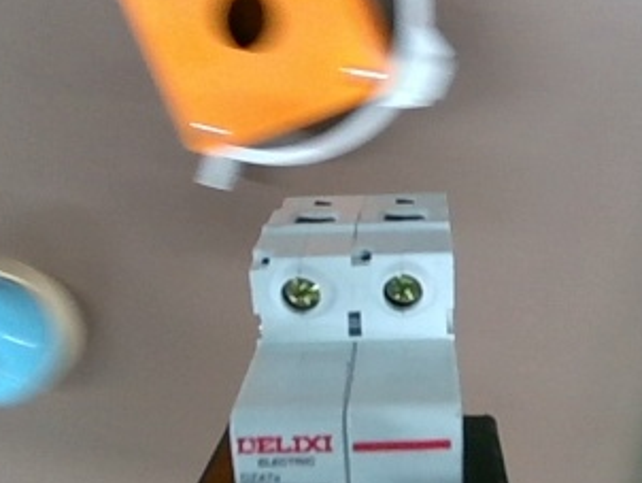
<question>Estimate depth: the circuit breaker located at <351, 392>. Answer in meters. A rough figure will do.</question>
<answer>0.13 meters</answer>
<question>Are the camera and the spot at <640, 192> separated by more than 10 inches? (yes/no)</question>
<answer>yes</answer>
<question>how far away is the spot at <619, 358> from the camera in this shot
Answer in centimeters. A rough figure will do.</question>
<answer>36 centimeters</answer>
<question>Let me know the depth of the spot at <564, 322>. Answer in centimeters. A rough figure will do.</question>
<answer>36 centimeters</answer>
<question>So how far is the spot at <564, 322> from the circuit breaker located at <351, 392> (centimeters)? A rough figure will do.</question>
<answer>24 centimeters</answer>
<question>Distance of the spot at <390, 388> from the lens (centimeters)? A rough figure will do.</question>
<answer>13 centimeters</answer>
